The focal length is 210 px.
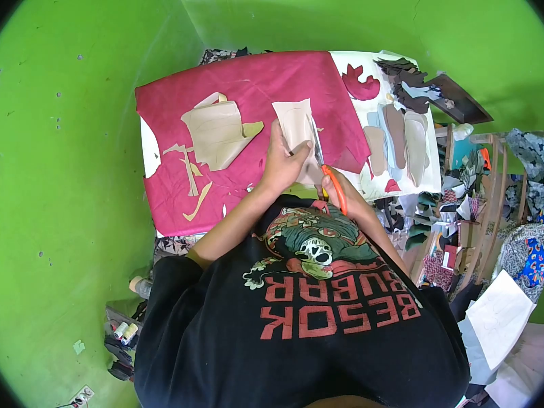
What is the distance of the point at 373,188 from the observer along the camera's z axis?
0.699 metres

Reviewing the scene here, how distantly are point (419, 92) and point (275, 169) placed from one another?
71.9 cm

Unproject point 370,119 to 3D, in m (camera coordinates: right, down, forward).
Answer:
(0.360, -0.309, 0.663)

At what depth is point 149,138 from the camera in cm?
64.7

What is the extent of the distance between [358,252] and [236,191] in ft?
1.651

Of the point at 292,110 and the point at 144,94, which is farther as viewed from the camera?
the point at 144,94

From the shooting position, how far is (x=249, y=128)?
2.139ft

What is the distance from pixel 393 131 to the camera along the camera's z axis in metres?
0.657

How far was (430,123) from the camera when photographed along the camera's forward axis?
642 millimetres

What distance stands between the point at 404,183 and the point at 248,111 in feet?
2.084

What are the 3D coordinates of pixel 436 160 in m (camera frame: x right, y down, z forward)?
(0.694, -0.181, 0.671)

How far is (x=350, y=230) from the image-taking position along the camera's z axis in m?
0.323

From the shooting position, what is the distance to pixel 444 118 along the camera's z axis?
1206mm

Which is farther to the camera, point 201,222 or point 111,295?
point 111,295

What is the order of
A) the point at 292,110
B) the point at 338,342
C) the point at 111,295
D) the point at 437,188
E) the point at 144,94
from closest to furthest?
1. the point at 338,342
2. the point at 292,110
3. the point at 144,94
4. the point at 437,188
5. the point at 111,295

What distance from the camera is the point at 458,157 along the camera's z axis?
79.2 cm

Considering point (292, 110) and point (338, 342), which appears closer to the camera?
point (338, 342)

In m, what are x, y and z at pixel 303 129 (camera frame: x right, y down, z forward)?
(0.061, -0.142, 0.383)

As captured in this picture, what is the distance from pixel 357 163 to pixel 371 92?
288 millimetres

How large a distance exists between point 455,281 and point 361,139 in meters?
1.230

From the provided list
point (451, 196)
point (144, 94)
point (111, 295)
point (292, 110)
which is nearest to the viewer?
point (292, 110)

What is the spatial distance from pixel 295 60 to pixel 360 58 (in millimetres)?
269

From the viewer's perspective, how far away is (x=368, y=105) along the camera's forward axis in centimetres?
65.1
